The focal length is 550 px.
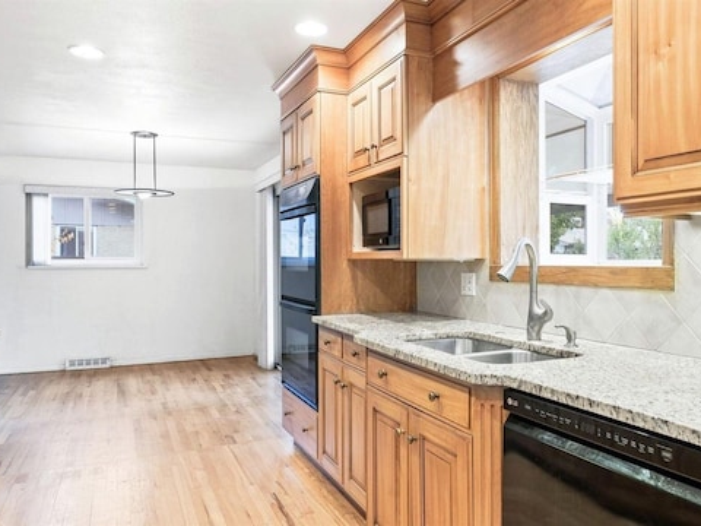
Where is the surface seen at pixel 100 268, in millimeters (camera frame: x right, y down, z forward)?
(-2828, 58, 6368)

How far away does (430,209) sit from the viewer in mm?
2589

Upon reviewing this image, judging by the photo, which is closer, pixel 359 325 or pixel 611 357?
pixel 611 357

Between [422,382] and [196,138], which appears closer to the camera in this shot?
[422,382]

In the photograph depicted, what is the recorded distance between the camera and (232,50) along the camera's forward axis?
302 centimetres

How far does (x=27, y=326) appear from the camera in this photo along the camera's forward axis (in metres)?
6.10

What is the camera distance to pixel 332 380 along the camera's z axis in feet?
9.39

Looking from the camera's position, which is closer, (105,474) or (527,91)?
(527,91)

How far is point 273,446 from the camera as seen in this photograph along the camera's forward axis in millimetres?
3630

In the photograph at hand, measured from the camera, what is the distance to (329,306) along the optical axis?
310 cm

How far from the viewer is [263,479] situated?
309 cm

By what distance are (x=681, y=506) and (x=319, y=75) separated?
267 cm

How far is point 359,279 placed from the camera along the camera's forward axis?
3.18 m

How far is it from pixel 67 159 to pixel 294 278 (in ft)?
13.5

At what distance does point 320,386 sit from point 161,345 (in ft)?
13.6

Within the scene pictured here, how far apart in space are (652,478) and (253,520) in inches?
78.4

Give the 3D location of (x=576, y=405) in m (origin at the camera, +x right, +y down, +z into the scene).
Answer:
(0.56, 0.35, 1.33)

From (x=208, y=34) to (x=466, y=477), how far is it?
2384 millimetres

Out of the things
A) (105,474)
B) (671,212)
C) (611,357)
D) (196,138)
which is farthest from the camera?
(196,138)

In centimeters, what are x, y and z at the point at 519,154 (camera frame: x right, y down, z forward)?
(83, -54, 266)

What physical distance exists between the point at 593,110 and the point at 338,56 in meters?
1.42

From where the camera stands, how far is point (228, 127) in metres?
4.75

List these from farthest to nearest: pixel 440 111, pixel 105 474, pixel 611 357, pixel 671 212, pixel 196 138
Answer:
pixel 196 138 > pixel 105 474 > pixel 440 111 > pixel 611 357 > pixel 671 212
